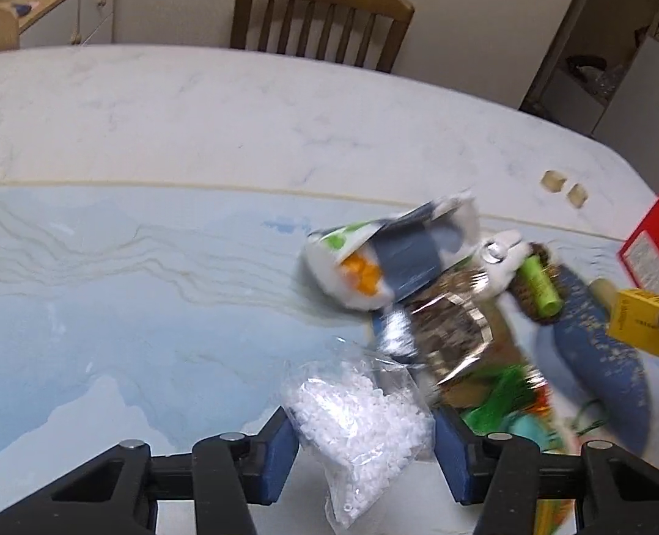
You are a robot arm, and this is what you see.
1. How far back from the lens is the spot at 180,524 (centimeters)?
18.2 centimeters
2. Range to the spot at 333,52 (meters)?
1.171 meters
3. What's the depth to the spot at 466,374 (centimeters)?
23.7 centimeters
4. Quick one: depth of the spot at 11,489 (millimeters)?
168 millimeters
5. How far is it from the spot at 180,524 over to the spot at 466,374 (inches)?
6.6 inches
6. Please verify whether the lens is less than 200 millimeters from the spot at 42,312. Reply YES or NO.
NO
